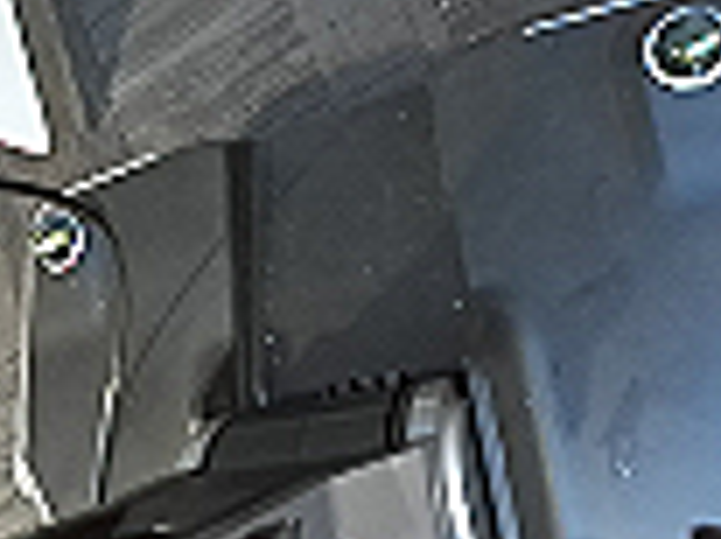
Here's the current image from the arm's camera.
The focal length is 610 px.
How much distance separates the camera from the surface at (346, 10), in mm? 774 millimeters
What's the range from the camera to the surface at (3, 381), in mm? 945 millimeters
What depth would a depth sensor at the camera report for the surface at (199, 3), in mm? 851 millimeters
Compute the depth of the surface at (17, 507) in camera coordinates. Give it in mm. 922 millimeters
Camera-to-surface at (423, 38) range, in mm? 739 millimeters
